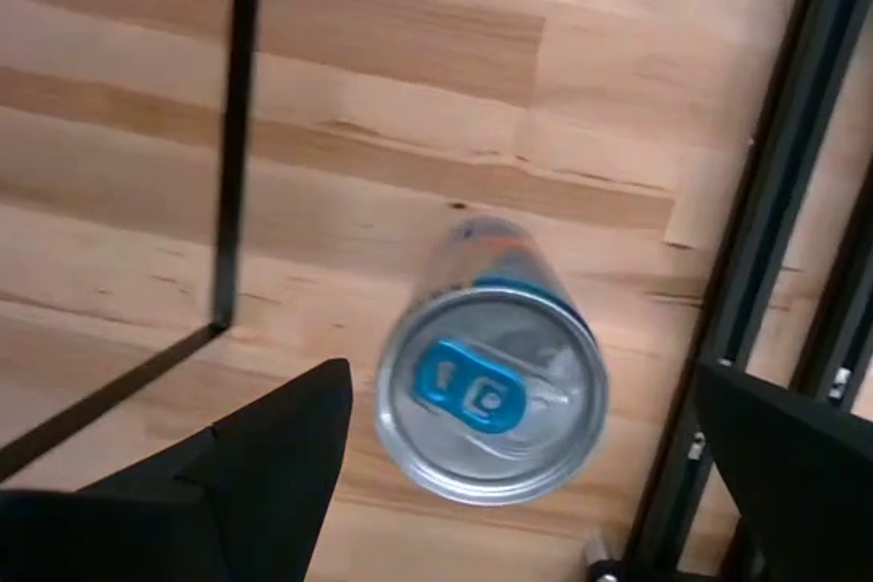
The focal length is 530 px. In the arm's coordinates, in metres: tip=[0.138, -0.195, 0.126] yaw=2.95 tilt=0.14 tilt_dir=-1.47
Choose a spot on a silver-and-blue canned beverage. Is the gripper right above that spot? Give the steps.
Silver-and-blue canned beverage: pixel (493, 371)
Going straight down, the gripper lands at: (537, 371)
Offset right in the image: about -0.009 m
Offset up in the image: about 0.000 m
Image right, in the arm's axes = (cos(yaw), sin(yaw)) = (cos(2.95), sin(2.95)) = (-0.982, 0.190)
Image up, in the arm's axes = (-sin(yaw), cos(yaw)) = (-0.190, -0.982)
Move = offset right * image right + offset up * image up = -0.009 * (-0.982, 0.190) + 0.000 * (-0.190, -0.982) = (0.009, -0.002) m
Goal = tip + move = (0.138, -0.195) + (0.009, -0.002) = (0.147, -0.197) m
Distance to move = sqrt(0.009^2 + (-0.002)^2) = 0.009 m
Lined up (within 0.02 m)? 0.009 < 0.02, so yes
